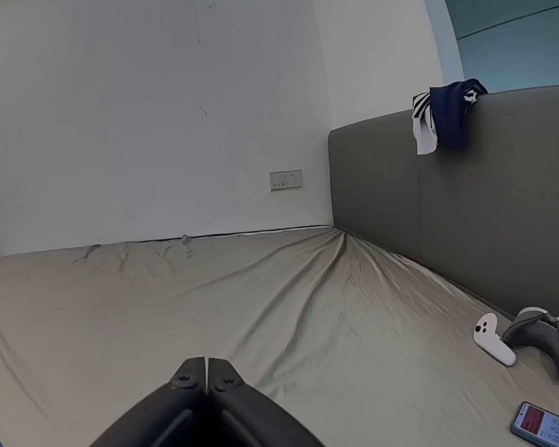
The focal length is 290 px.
the point at (349,114) range from camera	1.4 m
the point at (291,181) depth (from camera)	1.6 m
d(the point at (349,114), the point at (112,293))	1.3 m
the point at (140,63) distance to camera	1.2 m
farther of the point at (124,314) and the point at (112,293)	the point at (112,293)
far object the point at (204,183) vs the point at (206,256)	the point at (204,183)
